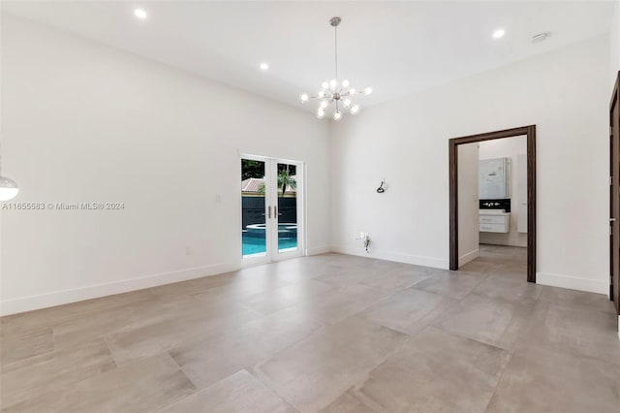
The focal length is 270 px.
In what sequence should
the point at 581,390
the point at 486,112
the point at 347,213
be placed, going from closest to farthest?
the point at 581,390 < the point at 486,112 < the point at 347,213

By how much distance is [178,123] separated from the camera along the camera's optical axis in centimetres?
443

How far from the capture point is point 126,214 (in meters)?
3.92

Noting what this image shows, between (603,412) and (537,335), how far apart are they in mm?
1005

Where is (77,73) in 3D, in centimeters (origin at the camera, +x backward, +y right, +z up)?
(-355, -302, 174)

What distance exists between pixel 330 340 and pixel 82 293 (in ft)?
10.9

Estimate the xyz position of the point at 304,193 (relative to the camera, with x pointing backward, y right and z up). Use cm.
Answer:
(-646, -13, 31)

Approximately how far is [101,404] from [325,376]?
1.43m

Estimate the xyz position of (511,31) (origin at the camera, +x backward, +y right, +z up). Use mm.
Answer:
(-3443, 2550, 2207)

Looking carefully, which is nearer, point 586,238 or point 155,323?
point 155,323

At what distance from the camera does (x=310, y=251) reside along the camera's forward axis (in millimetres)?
6508

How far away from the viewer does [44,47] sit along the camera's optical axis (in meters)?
3.33

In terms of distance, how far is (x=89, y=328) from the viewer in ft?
9.10

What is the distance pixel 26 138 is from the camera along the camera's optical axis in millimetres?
3219

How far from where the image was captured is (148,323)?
2875 millimetres

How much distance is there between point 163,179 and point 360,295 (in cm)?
344

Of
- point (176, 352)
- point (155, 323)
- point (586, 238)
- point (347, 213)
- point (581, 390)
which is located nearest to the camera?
point (581, 390)

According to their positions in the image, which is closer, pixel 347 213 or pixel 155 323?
pixel 155 323

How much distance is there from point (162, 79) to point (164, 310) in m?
3.43

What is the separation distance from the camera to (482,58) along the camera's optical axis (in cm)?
410

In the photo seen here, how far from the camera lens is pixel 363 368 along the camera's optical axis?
2.04 metres

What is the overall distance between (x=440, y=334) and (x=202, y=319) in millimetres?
2406
